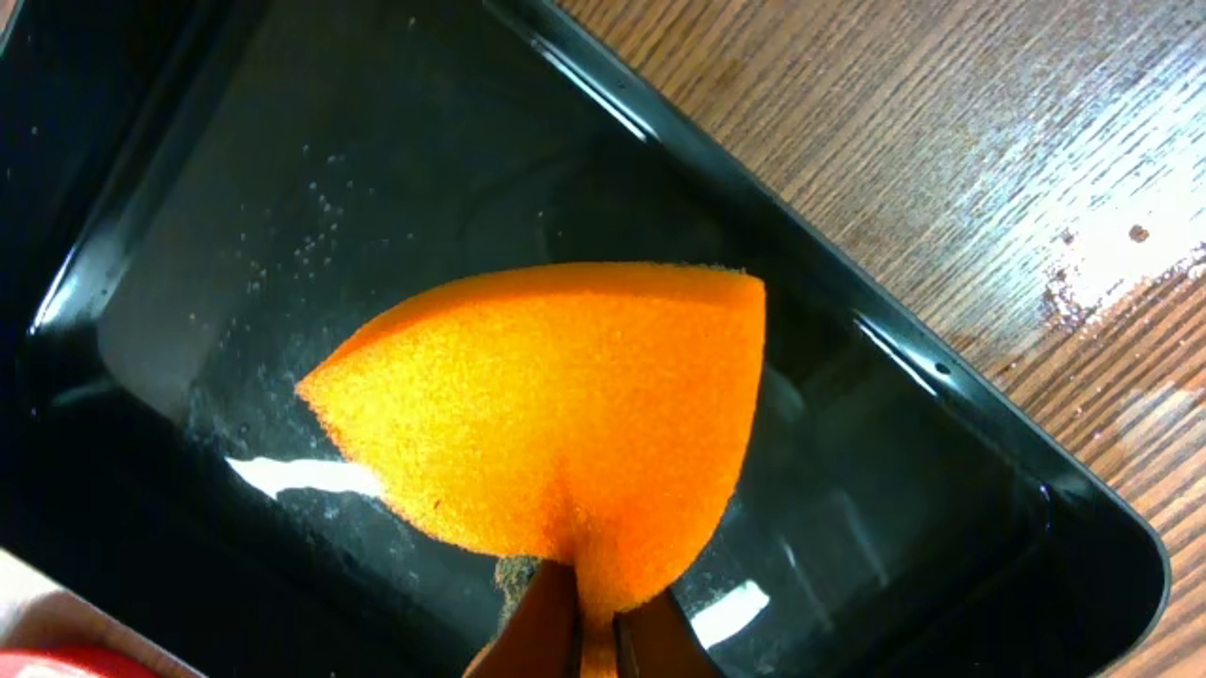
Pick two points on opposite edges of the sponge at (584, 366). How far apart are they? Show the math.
Actual size ~ 4.8 cm
Opposite edges: (448, 542), (664, 266)
Apparent size = sqrt((664 - 448)**2 + (542 - 266)**2) = 350 px
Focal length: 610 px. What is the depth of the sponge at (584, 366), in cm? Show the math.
Depth = focal length * actual size / apparent size = 610 * 4.8 / 350 = 8.4 cm
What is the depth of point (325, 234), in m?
0.16
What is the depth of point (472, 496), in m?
0.08
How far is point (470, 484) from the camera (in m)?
0.08
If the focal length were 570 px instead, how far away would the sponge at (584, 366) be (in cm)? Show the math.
Depth = focal length * actual size / apparent size = 570 * 4.8 / 350 = 7.8 cm
